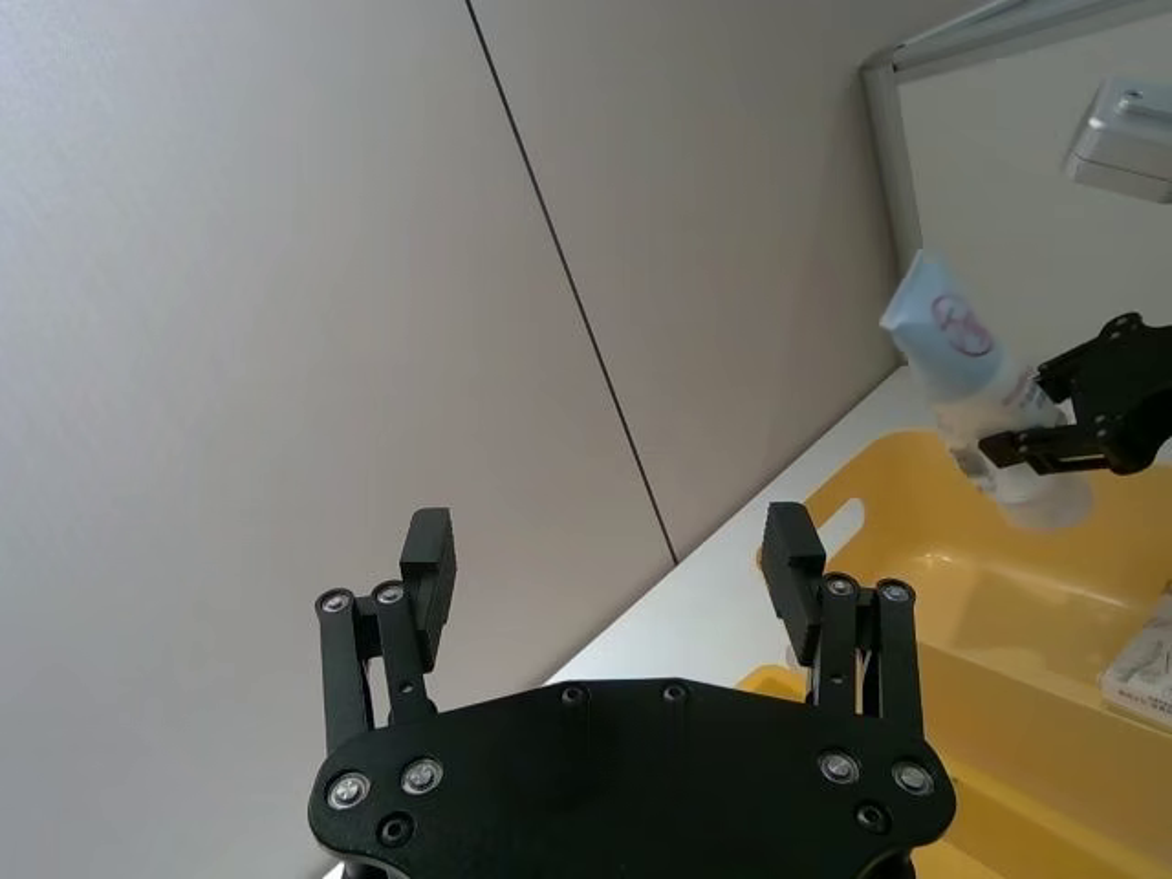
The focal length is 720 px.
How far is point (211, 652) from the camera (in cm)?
45.2
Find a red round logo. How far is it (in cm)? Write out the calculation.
Location: (965, 334)
Opposite edges: (936, 297), (982, 354)
Size in the image = sqrt((982 - 936)^2 + (354 - 297)^2) = 73 px
Actual size ≈ 3.6 cm
Depth = focal length * actual size / size in the image = 720 * 3.6 / 73 = 35.5 cm
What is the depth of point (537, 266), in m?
0.559
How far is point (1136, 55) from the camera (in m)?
0.554
